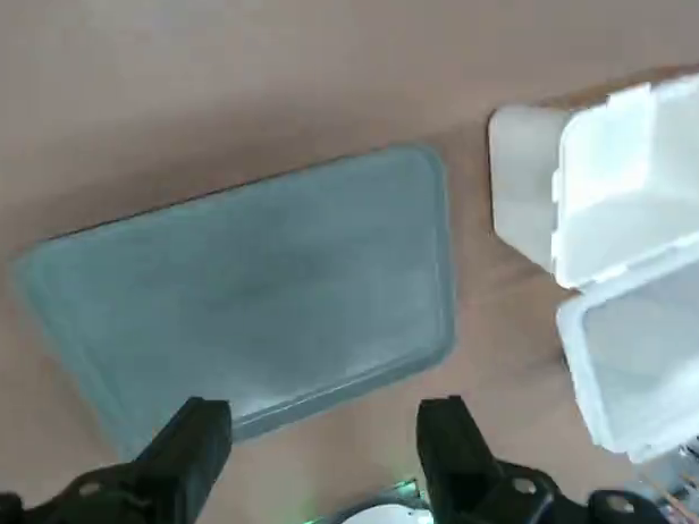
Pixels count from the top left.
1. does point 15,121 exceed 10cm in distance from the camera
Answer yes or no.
yes
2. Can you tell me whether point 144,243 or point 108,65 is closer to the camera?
point 108,65
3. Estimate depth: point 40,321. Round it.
34cm
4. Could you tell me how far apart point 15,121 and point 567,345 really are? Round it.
46cm
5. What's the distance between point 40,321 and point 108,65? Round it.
20cm
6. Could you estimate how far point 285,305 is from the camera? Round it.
40cm
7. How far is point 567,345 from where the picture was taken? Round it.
38cm
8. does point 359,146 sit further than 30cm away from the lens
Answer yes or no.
yes
